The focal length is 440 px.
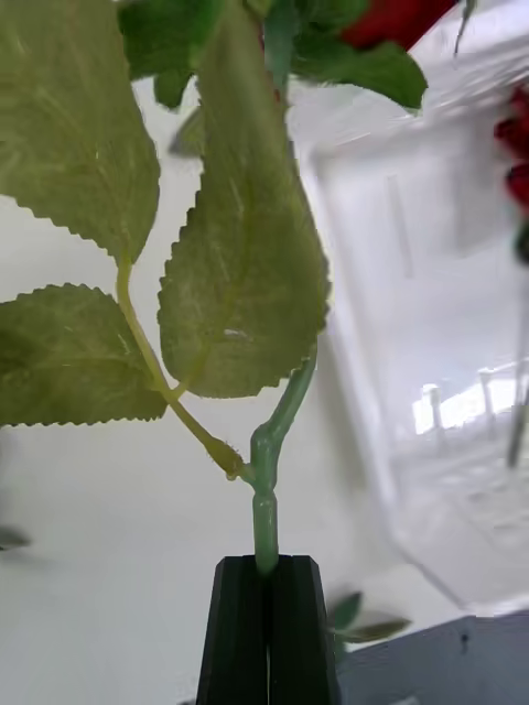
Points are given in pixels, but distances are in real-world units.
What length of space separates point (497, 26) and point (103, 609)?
1.881 feet

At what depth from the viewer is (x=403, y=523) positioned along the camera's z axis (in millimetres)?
375

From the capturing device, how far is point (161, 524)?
1.282ft

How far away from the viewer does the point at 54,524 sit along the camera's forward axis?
380mm

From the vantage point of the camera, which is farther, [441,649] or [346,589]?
[441,649]

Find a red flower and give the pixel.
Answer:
(397, 17)

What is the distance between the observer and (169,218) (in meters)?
0.311

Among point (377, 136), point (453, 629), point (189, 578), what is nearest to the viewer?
point (377, 136)

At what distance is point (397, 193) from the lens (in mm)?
316

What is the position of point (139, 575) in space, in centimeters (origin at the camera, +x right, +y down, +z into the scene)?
(-11.3, 20.9, 40.6)

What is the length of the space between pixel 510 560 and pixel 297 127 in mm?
360

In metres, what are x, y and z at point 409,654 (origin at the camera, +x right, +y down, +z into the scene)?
(0.523, 1.048, 1.489)

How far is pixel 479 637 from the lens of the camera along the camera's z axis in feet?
4.933

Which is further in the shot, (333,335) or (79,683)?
(79,683)

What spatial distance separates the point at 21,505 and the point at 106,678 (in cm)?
22.2

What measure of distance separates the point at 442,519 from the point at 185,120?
0.378 m

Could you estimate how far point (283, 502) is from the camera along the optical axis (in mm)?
395

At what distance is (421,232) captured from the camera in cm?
32.6
